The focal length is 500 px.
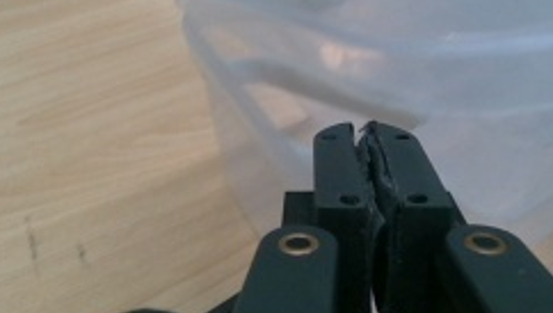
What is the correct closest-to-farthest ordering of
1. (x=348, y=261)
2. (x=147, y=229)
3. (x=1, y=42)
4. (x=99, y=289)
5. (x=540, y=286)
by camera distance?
(x=540, y=286), (x=348, y=261), (x=99, y=289), (x=147, y=229), (x=1, y=42)

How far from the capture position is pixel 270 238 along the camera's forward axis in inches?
2.95

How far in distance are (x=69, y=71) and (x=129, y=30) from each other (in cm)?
6.0

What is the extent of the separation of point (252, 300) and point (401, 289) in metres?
0.032

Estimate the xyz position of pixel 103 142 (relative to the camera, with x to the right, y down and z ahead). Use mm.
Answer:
(-105, -9, 310)

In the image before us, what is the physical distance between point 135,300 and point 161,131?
11.3cm

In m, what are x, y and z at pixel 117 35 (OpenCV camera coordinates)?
(-0.123, -0.095, 0.391)

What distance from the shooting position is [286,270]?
2.65 inches

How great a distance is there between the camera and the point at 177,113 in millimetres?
326

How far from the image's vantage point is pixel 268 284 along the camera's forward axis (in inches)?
2.55

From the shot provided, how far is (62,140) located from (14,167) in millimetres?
30

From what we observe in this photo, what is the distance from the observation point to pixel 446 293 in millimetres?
72

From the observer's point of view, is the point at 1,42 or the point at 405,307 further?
the point at 1,42

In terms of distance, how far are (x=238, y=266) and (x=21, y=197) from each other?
0.131 m

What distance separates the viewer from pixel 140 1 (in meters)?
0.426

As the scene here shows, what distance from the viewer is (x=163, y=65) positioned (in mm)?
363

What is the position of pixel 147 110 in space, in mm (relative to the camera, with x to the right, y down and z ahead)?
(-84, -30, 328)

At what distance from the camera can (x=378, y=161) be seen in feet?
0.325

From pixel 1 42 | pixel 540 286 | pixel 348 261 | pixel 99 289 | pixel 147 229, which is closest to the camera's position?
pixel 540 286

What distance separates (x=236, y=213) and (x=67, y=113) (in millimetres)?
143

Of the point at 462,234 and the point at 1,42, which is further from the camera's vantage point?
the point at 1,42

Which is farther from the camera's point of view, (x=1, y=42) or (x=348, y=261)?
(x=1, y=42)

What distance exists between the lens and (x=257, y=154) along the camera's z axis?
263mm
